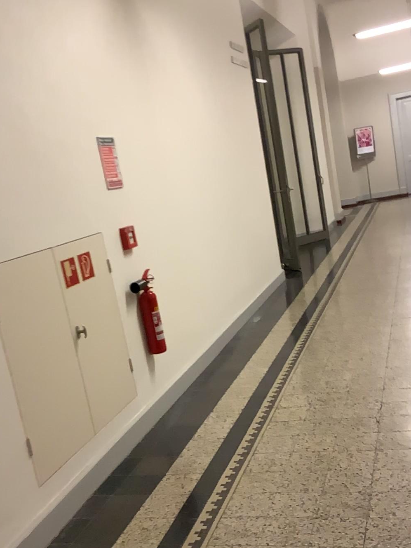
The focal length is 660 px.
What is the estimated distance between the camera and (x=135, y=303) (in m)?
4.04

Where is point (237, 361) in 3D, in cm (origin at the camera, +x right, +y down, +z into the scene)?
(24, 67, 496)

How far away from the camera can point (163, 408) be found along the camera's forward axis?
4.17 m

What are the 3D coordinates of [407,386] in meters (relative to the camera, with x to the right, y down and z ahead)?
(1.17, 0.65, 3.81)

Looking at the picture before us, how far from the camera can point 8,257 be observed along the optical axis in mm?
2870

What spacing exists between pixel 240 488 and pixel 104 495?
67cm

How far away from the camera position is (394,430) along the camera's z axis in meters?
3.27

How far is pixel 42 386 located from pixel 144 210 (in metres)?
1.73

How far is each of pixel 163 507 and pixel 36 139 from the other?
1.84 m

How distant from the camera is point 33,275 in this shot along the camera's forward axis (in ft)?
9.96

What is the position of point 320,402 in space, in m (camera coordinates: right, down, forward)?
(0.67, 0.75, 3.82)

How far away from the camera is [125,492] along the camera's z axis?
124 inches

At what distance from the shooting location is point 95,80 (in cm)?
392

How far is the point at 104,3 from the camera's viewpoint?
418 cm

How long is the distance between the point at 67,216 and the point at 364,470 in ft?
6.28

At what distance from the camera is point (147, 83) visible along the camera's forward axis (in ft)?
15.5
